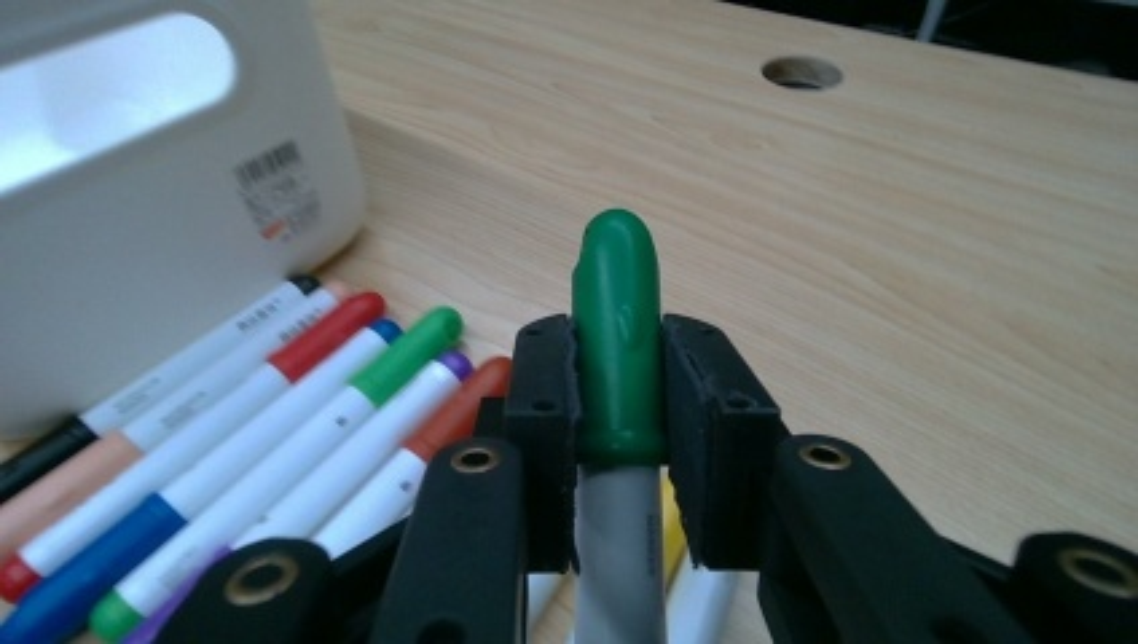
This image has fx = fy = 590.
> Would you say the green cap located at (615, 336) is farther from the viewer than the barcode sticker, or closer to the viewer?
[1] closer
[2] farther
1
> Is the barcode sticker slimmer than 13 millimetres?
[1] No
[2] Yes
1
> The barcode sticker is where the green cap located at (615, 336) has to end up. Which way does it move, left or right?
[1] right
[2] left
2
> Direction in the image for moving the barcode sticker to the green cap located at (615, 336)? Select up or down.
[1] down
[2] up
1
